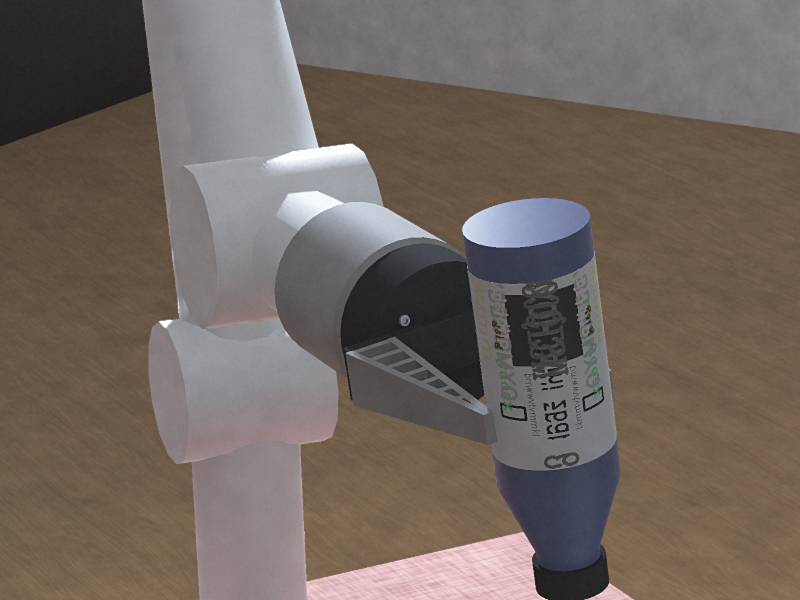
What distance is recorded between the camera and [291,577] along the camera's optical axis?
172.9 centimetres

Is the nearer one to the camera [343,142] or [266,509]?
[266,509]

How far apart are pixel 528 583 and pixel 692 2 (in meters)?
3.525

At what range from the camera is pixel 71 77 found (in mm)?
5523

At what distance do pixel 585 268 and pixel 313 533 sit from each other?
2.526m

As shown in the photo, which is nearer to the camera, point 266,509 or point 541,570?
point 541,570

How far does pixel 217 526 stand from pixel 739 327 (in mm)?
2741

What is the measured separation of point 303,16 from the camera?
5826 mm

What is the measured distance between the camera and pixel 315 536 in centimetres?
374.7

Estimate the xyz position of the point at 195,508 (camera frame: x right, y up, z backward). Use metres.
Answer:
(-0.109, -0.111, -1.730)

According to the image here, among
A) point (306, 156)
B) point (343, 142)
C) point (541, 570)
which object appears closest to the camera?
point (541, 570)

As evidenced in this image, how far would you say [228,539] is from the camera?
1714 millimetres

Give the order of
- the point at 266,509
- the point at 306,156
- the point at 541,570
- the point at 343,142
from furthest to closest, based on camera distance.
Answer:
1. the point at 343,142
2. the point at 266,509
3. the point at 306,156
4. the point at 541,570

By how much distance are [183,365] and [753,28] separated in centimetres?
372.9

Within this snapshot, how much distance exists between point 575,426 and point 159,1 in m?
0.491

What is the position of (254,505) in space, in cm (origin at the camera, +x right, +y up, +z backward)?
(-7.6, -10.8, -170.6)

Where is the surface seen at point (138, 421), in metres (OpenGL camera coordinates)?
(-0.332, -0.154, -4.129)

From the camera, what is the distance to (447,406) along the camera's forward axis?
4.240 feet

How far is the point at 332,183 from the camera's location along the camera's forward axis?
1.476 metres

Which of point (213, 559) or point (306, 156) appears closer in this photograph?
point (306, 156)

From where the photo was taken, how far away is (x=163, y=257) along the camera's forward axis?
15.697ft

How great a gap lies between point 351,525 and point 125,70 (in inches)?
79.64

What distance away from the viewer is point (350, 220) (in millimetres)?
1407
